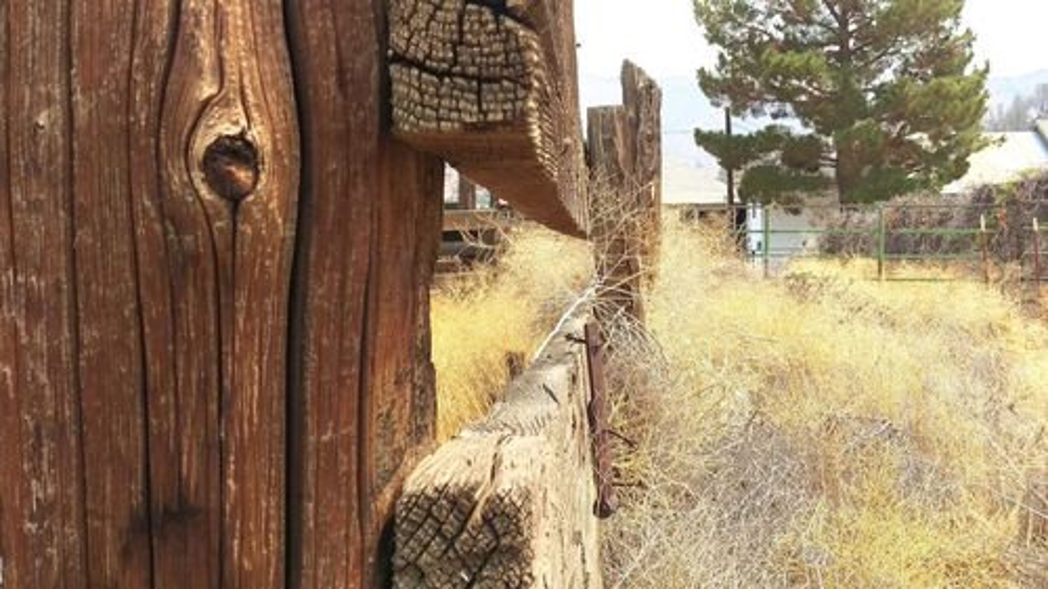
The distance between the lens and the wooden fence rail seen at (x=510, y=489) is 2.535 m.
